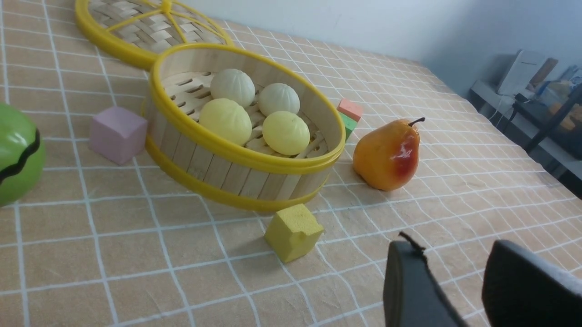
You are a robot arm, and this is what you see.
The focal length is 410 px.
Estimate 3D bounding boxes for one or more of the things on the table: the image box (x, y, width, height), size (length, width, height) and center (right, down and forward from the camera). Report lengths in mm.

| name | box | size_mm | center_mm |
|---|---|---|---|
| yellow cube block | [264, 204, 60, 59] | [38, 34, 32] | [1, 67, 376] |

